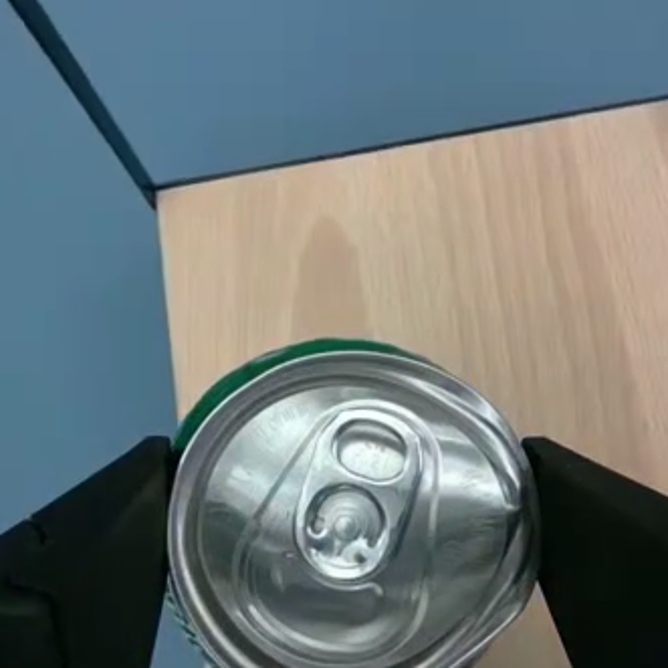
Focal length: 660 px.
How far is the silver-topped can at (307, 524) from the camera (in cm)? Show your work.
Physical size ≈ 5.1 cm
Opposite edges: (170, 524), (535, 524)
Size in the image = 535 − 170 = 365 px
Depth = focal length × physical size ÷ size in the image = 660 × 5.1 ÷ 365 = 9.2 cm
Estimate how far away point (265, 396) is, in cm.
9.3
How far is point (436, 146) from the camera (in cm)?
22.8
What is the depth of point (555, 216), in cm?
21.9
